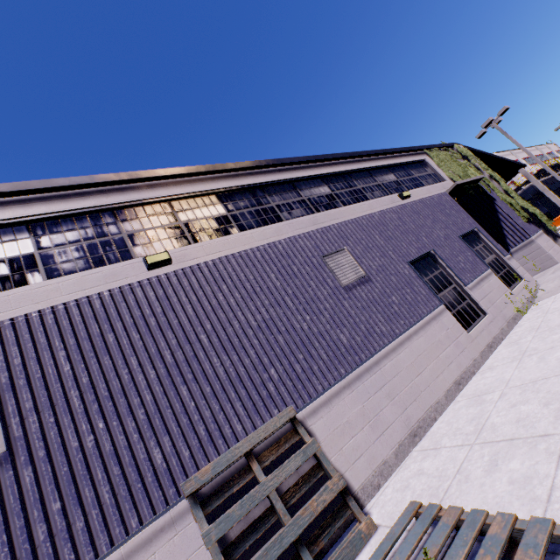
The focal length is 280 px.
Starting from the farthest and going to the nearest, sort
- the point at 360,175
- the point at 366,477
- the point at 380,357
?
the point at 360,175, the point at 380,357, the point at 366,477

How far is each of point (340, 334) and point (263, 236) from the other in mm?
2971

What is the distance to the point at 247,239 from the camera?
6711 millimetres

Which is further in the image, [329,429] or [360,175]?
[360,175]

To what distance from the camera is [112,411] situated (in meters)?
4.07

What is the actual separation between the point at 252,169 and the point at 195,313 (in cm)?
492

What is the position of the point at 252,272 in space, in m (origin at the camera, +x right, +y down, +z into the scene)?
(-0.61, -0.17, 6.24)

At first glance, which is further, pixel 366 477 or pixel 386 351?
pixel 386 351

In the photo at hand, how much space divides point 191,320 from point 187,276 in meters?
0.96

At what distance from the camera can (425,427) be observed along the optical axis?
5668mm

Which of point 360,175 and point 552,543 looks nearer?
point 552,543

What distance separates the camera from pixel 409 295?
7633 millimetres

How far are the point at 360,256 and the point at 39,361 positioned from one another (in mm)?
7066

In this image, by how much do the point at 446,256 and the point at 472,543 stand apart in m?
8.35

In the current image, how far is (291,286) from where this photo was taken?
21.0 feet

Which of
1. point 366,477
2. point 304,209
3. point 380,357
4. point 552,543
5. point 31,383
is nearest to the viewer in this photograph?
point 552,543

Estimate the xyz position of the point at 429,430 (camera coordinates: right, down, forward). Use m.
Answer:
(3.00, 3.04, 5.63)

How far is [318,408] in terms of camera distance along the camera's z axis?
5.12m

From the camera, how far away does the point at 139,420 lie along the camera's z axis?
13.5ft

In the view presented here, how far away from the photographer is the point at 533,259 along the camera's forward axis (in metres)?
12.7

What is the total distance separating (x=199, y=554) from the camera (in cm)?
360

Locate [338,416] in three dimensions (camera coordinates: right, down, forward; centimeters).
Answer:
(108, 252, 518)

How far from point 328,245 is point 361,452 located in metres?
4.79
